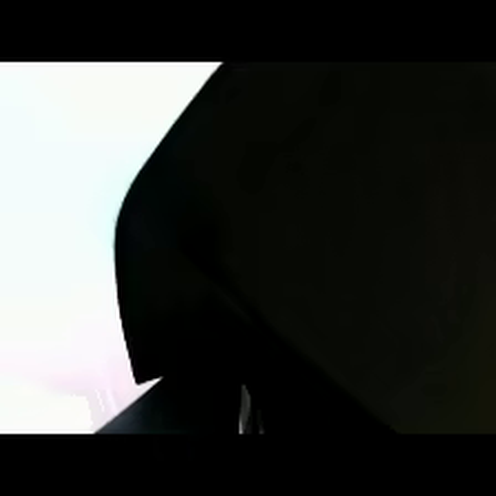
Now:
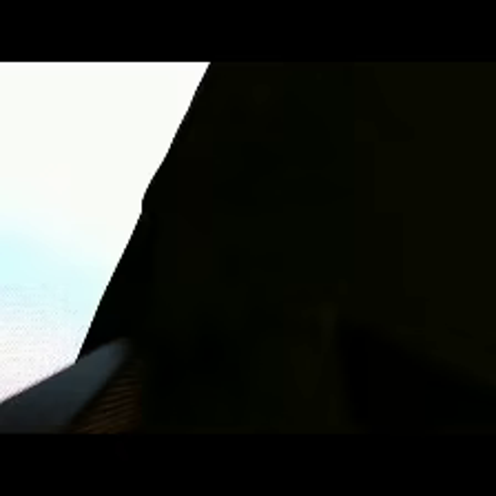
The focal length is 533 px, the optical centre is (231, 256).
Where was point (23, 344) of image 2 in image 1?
[47, 238]
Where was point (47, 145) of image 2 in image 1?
out of view
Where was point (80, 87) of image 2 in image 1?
out of view
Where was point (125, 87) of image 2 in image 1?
out of view
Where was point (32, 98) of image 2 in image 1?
out of view
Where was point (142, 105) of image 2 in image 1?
out of view
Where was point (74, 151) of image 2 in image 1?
out of view
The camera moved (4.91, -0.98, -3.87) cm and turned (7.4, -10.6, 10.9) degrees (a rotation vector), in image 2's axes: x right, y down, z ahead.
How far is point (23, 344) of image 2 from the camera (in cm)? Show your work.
Match in image 1: (47, 238)
Lens distortion: small
With the camera's turn undone = (47, 238) rotated by (-7.4, 10.6, -10.9) degrees = (157, 331)
Parallax in x = 157 - 23 = 134 px
Pixels from centre = 157 - 231 = -74 px
Depth = (focal length × move right - pixels from centre × move ahead) / parallax = (533 × 4.91 - (-74) × (-3.87)) / 134 = (2617.03 - 286.38) / 134 = 2330.65 / 134 = 17.4 cm
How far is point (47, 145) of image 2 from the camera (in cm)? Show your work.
Match in image 1: out of view, so can't triangulate
Depth ≈ 16.1 cm
